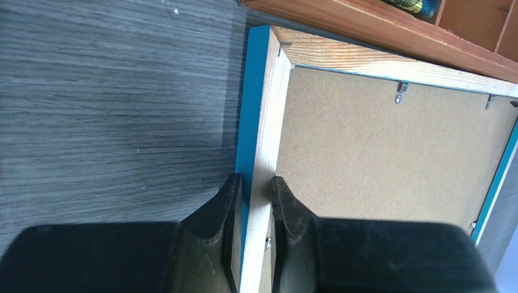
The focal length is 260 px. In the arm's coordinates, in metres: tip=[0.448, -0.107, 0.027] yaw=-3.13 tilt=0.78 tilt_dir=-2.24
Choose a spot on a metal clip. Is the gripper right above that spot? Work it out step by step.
Metal clip: at (404, 85)
Going straight down, the gripper lands at: (254, 179)
Offset right in the picture ≈ 0.126 m
Offset up in the picture ≈ 0.049 m
Picture right, in the arm's axes = (cos(yaw), sin(yaw)) = (cos(-3.13), sin(-3.13)) = (-1.000, -0.012)
Picture up, in the arm's axes = (-sin(yaw), cos(yaw)) = (0.012, -1.000)
Move = offset right × picture right + offset up × picture up = 0.126 × (-1.000, -0.012) + 0.049 × (0.012, -1.000) = (-0.125, -0.051) m
New position = tip + move = (0.448, -0.107) + (-0.125, -0.051) = (0.323, -0.158) m
Length of the move = √((-0.125)² + (-0.051)²) = 0.135 m
Lined up (within 0.02 m)? 0.135 ≥ 0.02, so no
